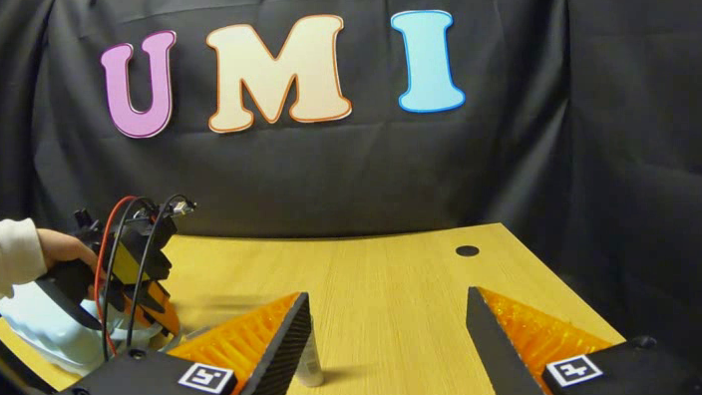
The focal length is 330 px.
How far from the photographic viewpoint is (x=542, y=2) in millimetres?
673

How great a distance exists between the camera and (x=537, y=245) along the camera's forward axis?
2.970 ft

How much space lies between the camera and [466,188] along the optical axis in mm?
833

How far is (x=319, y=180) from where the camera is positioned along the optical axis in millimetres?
814

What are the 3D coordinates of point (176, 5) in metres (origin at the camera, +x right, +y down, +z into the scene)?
(-0.536, -0.599, 0.668)

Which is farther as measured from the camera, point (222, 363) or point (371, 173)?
point (371, 173)

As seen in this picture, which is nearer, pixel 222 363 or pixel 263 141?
pixel 222 363

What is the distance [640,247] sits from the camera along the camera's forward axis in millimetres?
581

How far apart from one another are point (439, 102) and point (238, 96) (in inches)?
20.42

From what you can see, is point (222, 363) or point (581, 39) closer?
point (222, 363)

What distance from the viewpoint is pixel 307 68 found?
29.05 inches

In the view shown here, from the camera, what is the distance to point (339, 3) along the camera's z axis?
701 mm

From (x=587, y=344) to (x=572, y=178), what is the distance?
0.967 m

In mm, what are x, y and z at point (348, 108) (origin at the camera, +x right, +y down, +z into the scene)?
(-9, -250, 766)

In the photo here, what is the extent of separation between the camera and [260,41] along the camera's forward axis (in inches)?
28.19

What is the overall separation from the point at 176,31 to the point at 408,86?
0.684 metres

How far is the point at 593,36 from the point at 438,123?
0.581 m

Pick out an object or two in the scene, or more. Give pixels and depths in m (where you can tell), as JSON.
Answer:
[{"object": "suitcase", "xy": [47, 321]}, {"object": "small upright bottle", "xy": [311, 360], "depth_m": 0.359}]
